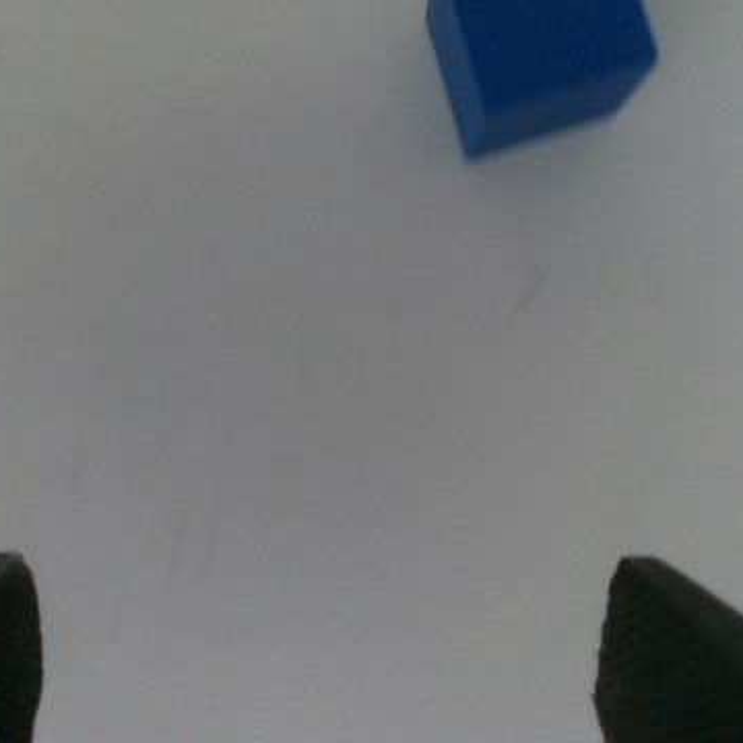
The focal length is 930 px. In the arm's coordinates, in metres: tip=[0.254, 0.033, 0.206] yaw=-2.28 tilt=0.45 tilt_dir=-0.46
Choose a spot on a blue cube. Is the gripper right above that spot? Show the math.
Blue cube: pixel (547, 60)
Where the gripper would land: (361, 513)
Offset right in the picture ~ 0.053 m
Offset up in the picture ~ 0.130 m
Picture right, in the arm's axes = (cos(yaw), sin(yaw)) = (cos(-2.28), sin(-2.28)) = (-0.651, -0.759)
Picture up, in the arm's axes = (-sin(yaw), cos(yaw)) = (0.759, -0.651)
Move = offset right * picture right + offset up * picture up = 0.053 * (-0.651, -0.759) + 0.130 * (0.759, -0.651) = (0.064, -0.125) m
Goal = tip + move = (0.254, 0.033) + (0.064, -0.125) = (0.318, -0.092) m
Distance to move = sqrt(0.064**2 + (-0.125)**2) = 0.140 m
Lined up (within 0.02 m)? 0.140 >= 0.02, so no
